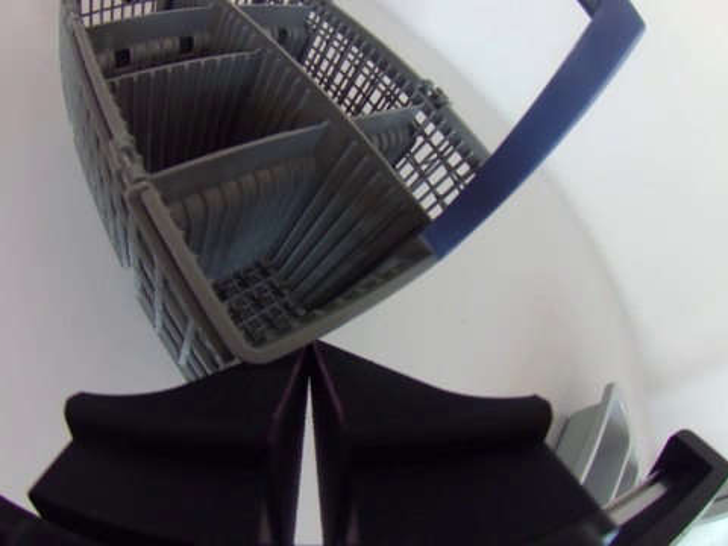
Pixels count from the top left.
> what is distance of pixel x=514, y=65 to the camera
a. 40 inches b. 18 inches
b.
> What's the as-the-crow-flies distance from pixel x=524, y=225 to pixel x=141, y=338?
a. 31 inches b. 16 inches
b.
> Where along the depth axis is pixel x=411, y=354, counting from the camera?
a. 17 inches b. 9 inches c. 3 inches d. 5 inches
b.
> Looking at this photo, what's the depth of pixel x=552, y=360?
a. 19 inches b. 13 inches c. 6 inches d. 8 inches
b.
